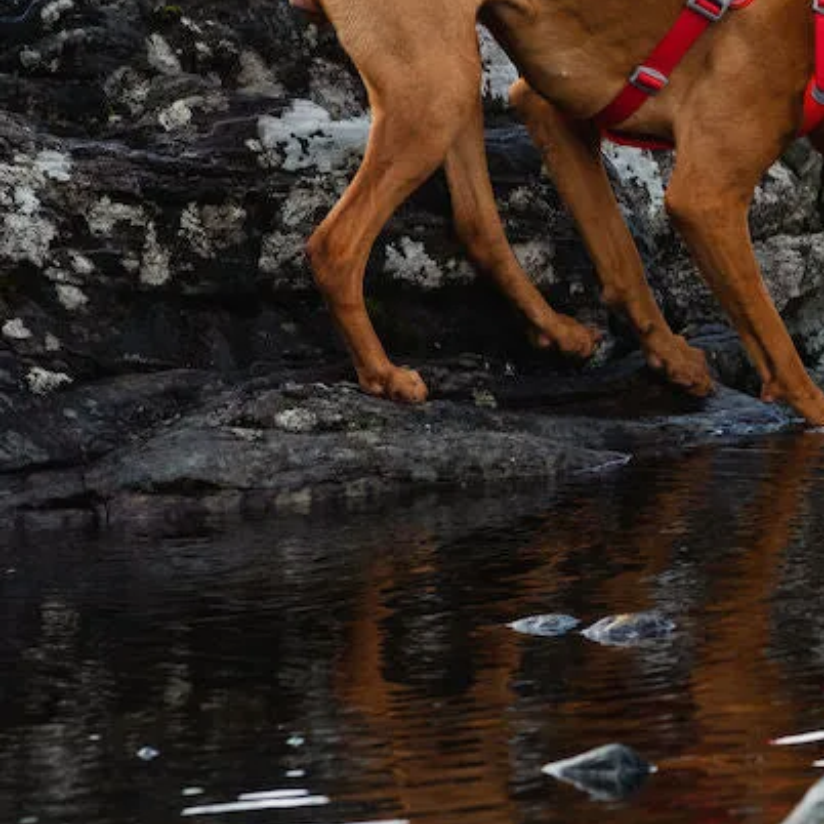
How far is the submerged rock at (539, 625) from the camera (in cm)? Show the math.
Endpoints: (506, 625), (581, 625)
Physical size ~ 19.9 cm
Size in pixels = 581 - 506 = 75 px
Focal length ~ 5150 px
Depth = focal length * physical size / size in pixels = 5150 * 19.9 / 75 = 1366.5 cm
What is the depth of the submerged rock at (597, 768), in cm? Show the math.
Endpoints: (540, 769), (654, 771)
Physical size ~ 23.0 cm
Size in pixels = sqrt((654 - 540)**2 + (771 - 769)**2) = 114 px
Depth = focal length * physical size / size in pixels = 5150 * 23.0 / 114 = 1039.0 cm
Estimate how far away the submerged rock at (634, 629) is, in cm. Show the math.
Endpoints: (581, 636), (675, 624)
Physical size ~ 24.8 cm
Size in pixels = sqrt((675 - 581)**2 + (636 - 624)**2) = 95 px
Depth = focal length * physical size / size in pixels = 5150 * 24.8 / 95 = 1344.4 cm
